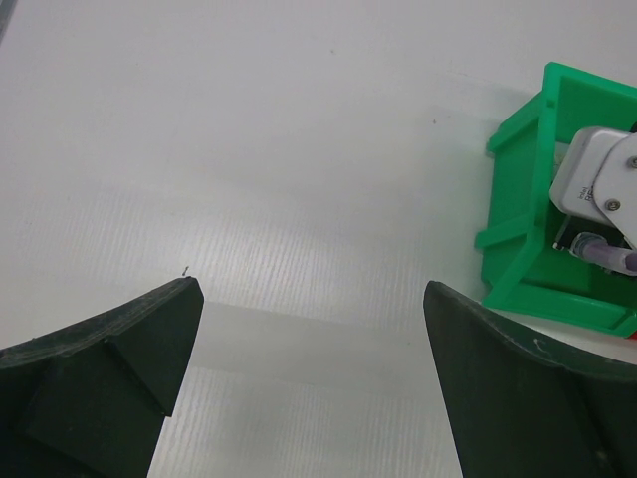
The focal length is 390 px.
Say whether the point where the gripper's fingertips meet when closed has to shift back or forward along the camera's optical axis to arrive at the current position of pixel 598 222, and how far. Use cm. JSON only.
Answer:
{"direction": "forward", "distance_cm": 3.8}

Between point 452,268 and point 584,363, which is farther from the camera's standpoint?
point 452,268

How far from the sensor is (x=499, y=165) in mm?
339

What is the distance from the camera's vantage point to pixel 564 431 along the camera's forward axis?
0.06 metres

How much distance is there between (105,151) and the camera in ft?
1.04

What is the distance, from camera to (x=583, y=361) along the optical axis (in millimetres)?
71

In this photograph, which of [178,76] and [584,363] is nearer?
[584,363]

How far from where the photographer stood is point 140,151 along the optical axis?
32.0cm

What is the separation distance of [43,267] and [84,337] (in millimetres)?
256

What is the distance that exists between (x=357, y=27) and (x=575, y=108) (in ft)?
0.66

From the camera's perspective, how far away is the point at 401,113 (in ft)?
1.16

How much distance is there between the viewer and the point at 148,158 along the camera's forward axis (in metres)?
0.32

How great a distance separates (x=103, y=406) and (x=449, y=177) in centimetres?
31.8

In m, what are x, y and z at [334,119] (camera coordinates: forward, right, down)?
(0.344, 0.017, -0.101)

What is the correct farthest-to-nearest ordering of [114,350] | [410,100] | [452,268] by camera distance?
[410,100], [452,268], [114,350]

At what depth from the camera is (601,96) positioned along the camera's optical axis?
290 mm

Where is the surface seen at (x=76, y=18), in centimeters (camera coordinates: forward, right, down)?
(34.0, -20.4, -18.5)

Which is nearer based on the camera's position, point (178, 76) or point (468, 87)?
point (178, 76)

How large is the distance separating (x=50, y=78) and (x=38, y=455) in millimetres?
349

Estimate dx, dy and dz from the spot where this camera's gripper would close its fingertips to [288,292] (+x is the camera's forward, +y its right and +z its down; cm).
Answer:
(15.7, -1.6, 2.8)

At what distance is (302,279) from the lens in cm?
31.0

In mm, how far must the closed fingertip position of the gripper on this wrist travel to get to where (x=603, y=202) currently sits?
144

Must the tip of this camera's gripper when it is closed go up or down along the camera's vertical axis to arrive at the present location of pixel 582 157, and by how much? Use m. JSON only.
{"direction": "up", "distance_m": 0.052}

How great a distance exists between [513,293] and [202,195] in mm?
249

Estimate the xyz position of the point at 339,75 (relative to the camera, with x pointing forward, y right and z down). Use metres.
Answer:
(0.355, 0.023, -0.144)

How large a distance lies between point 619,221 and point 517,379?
144 millimetres

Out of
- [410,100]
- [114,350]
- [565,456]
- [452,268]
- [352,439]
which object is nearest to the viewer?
[565,456]
